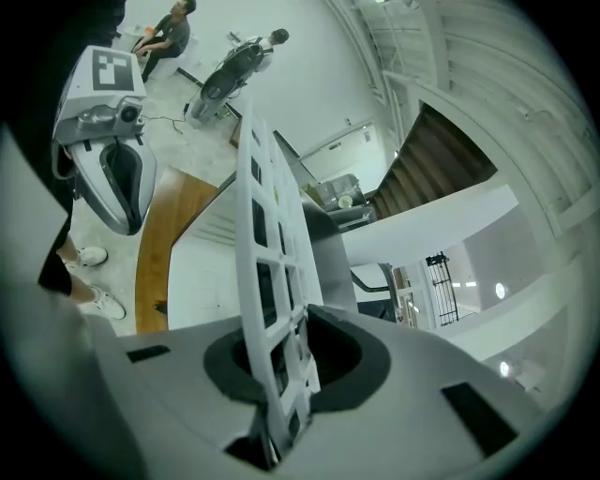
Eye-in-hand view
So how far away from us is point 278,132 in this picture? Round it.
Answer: Approx. 2.8m
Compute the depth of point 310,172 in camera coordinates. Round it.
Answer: Approx. 3.8m
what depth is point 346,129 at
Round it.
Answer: Approx. 2.7m
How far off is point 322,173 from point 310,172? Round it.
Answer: Approx. 0.3m
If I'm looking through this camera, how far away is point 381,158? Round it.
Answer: Approx. 3.3m
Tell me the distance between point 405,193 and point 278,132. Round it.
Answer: Approx. 2.9m
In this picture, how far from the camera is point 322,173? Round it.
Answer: Approx. 3.9m
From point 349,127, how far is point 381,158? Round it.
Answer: Approx. 1.3m
